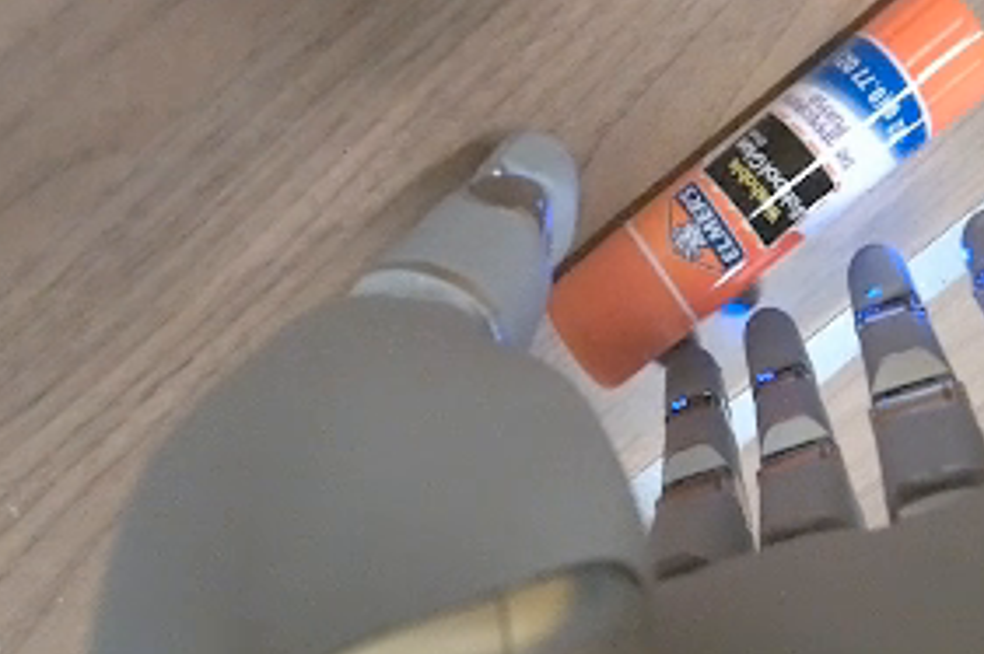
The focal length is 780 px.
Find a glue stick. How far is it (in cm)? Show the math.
Pixel: (905, 75)
Endpoints: (733, 136), (808, 228)
Apparent size = √((808 − 733)² + (228 − 136)²) = 119 px
Real size ≈ 2.4 cm
Depth = focal length × real size ÷ apparent size = 780 × 2.4 ÷ 119 = 15.7 cm
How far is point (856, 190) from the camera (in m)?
0.166
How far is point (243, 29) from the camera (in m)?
0.138
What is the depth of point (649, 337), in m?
0.170
